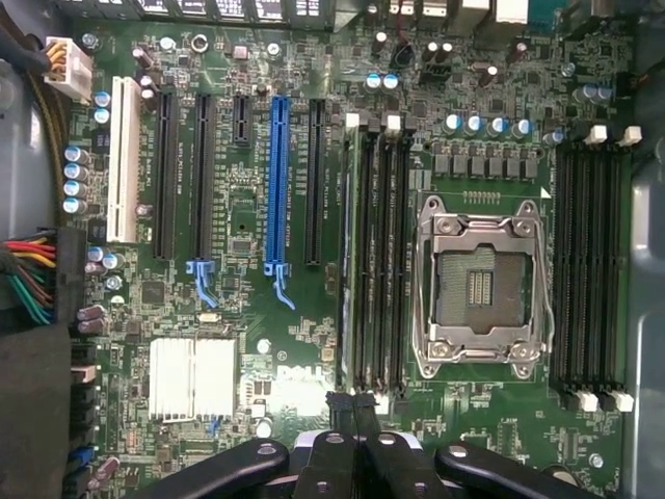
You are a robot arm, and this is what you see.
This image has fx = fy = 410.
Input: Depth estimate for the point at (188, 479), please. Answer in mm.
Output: around 79 millimeters
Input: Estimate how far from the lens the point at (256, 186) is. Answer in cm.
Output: around 23.0 centimeters
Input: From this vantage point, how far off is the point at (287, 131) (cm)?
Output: around 22.6 centimeters
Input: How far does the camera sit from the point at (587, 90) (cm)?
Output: around 23.2 centimeters
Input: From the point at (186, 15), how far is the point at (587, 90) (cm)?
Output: around 23.0 centimeters
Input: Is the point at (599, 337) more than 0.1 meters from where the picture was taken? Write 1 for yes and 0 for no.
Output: 1
